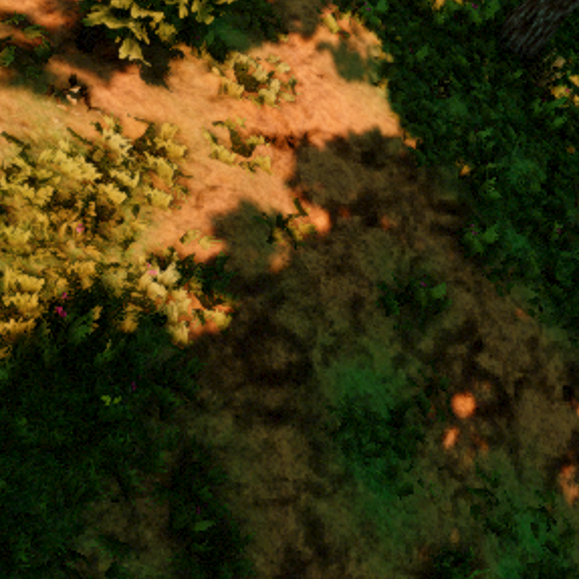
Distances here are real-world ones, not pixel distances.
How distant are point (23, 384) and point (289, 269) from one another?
3.15 metres

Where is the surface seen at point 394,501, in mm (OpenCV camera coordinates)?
(1072, 2169, 6444)

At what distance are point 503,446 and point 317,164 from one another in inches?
165

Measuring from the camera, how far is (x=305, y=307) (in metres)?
7.05

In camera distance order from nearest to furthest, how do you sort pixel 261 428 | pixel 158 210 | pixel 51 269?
pixel 51 269 → pixel 261 428 → pixel 158 210

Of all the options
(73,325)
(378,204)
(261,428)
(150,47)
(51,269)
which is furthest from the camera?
(378,204)

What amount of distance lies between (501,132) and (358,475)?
21.7ft

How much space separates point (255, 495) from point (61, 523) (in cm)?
171

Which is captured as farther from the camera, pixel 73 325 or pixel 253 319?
pixel 253 319

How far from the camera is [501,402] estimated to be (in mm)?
8061

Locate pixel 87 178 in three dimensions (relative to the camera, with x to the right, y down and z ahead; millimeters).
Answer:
(-1907, -1035, 6234)

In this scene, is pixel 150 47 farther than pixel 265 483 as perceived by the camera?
Yes

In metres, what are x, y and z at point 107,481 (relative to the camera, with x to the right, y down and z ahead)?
(-1.40, 1.49, 4.95)

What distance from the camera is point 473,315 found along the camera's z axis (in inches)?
335

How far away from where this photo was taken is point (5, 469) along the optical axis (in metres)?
4.64

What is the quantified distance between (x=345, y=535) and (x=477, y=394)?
281cm

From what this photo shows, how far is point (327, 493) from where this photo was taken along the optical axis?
6092mm

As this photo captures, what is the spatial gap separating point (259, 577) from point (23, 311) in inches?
116

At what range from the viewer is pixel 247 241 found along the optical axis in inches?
274

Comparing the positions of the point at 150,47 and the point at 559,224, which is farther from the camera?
the point at 559,224

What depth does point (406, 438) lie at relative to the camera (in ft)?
22.6

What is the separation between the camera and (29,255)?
18.1 feet

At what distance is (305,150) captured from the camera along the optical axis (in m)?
8.22
